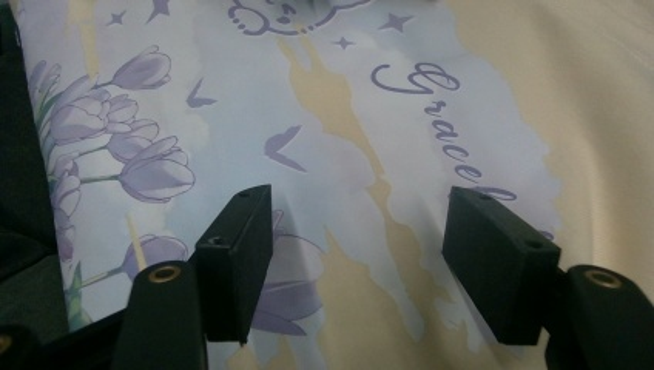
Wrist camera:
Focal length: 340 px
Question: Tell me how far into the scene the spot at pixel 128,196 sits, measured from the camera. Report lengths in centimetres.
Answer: approx. 11.2 centimetres

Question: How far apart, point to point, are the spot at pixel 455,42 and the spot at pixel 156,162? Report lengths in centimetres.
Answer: approx. 12.6 centimetres

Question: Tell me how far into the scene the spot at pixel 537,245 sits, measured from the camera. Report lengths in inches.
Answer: approx. 2.5 inches

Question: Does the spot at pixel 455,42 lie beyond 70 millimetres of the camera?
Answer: yep

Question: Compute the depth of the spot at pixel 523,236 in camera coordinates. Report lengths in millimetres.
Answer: approx. 66 millimetres

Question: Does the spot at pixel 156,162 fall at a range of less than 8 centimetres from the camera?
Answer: nope

